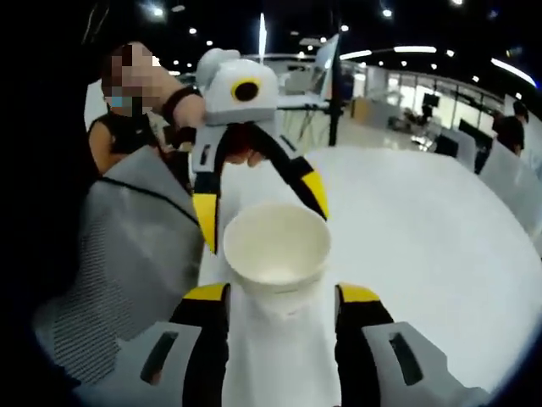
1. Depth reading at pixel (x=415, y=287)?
17.7 cm.
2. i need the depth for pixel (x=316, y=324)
16.2 cm.
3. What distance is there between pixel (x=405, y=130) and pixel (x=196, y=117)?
543.5 cm.
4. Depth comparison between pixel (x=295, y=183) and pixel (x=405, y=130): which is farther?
Pixel (x=405, y=130).
